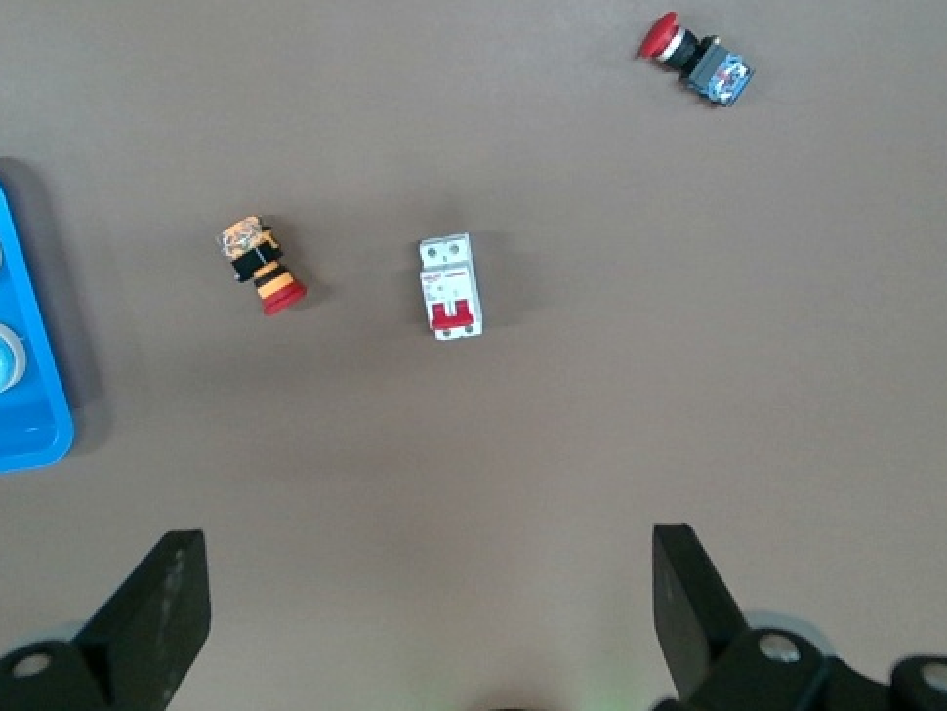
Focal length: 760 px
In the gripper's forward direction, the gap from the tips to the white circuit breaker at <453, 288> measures 0.397 m.
